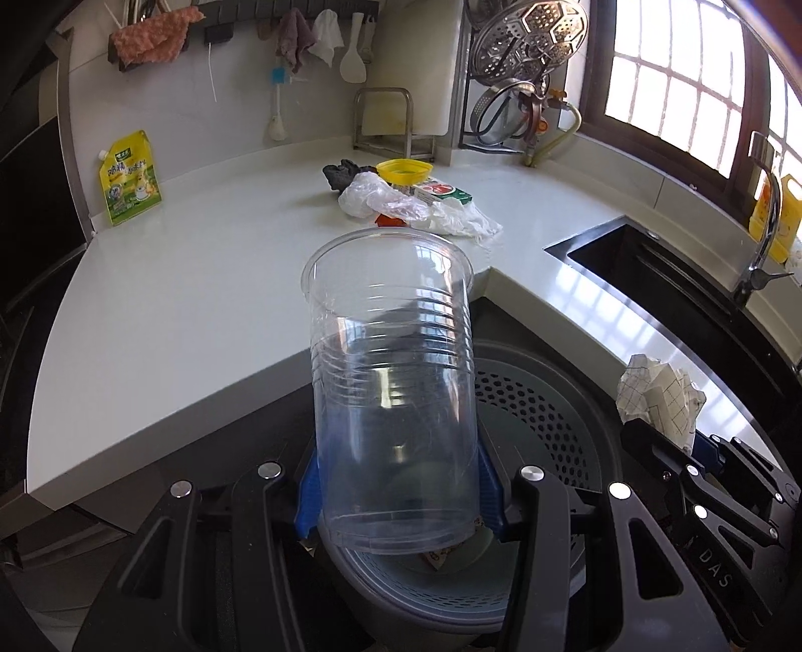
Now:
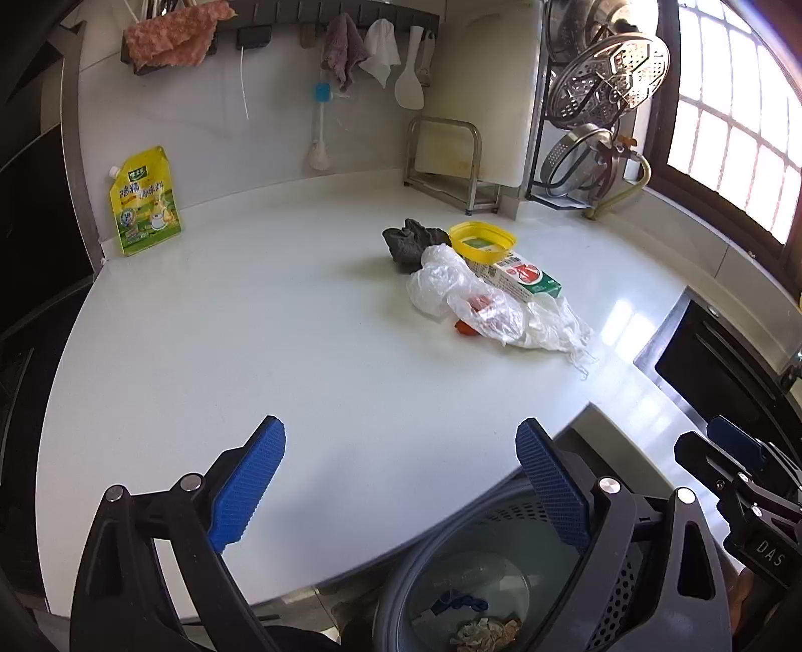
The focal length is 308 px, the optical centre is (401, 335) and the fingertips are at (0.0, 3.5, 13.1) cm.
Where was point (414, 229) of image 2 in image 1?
[348, 166]
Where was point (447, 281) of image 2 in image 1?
[367, 191]
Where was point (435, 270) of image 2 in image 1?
[359, 186]
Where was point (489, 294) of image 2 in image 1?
[401, 196]
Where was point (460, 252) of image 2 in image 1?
[384, 178]
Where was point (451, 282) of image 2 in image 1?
[370, 190]
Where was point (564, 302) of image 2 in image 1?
[471, 205]
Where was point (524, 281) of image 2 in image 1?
[437, 193]
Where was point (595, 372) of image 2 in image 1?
[500, 251]
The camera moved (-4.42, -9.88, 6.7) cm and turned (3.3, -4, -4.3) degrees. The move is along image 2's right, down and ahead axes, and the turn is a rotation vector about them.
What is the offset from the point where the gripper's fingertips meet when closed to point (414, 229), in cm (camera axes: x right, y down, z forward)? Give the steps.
In image 1: (348, 166)
Lens distortion: too large to triangulate
Estimated depth ≈ 32.6 cm
Right of the camera ≈ 1.5 cm
Down from the camera ≈ -11.8 cm
From the fingertips = (right, down, depth) − fingertips = (1.5, -11.8, 32.6) − (0.0, 3.5, 13.1) = (1.5, -15.3, 19.5) cm
Is that point where the fingertips would close? no
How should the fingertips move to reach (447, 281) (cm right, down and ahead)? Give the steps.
In image 1: (367, 191)
Lens distortion: too large to triangulate
Estimated depth ≈ 26.2 cm
Right of the camera = (x − centre x) × depth ÷ focal length = (447 − 401) × 26.2 ÷ 308 = 3.9 cm
Down from the camera = (y − centre y) × depth ÷ focal length = (281 − 335) × 26.2 ÷ 308 = -4.6 cm
From the fingertips = (right, down, depth) − fingertips = (3.9, -4.6, 26.2) − (0.0, 3.5, 13.1) = (3.9, -8.1, 13.1) cm
Is that point where the fingertips would close? no
